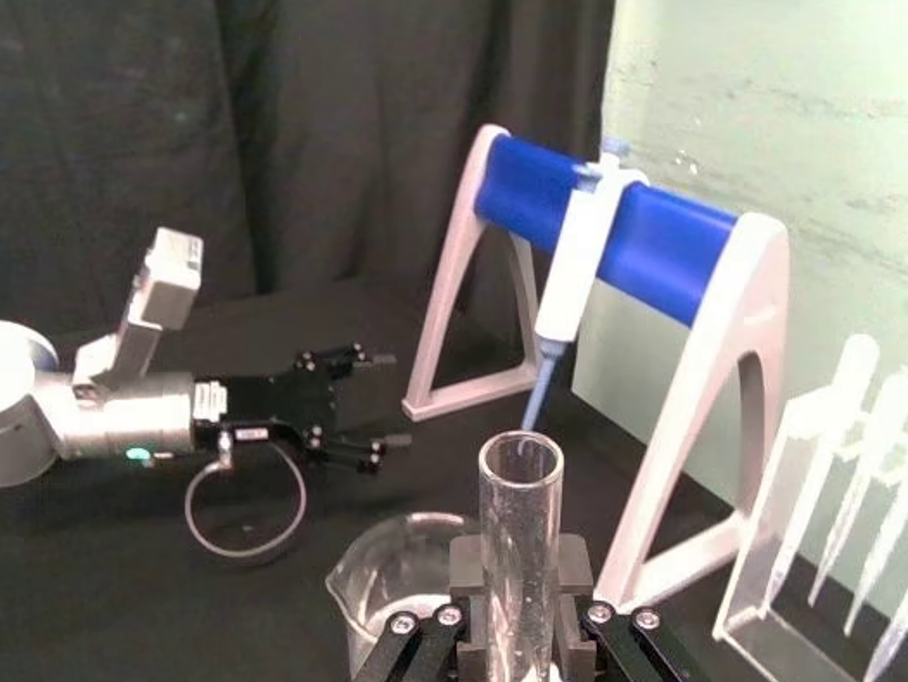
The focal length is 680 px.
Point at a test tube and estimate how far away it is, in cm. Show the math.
Location: (519, 461)
Edge pixels: (483, 563), (557, 563)
Apparent span = 557 − 483 = 74 px
Actual span ≈ 1.5 cm
Distance from the camera = focal length × actual span ÷ apparent span = 680 × 1.5 ÷ 74 = 13.8 cm
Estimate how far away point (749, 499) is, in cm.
52.0
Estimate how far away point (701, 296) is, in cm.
41.0
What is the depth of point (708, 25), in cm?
81.7
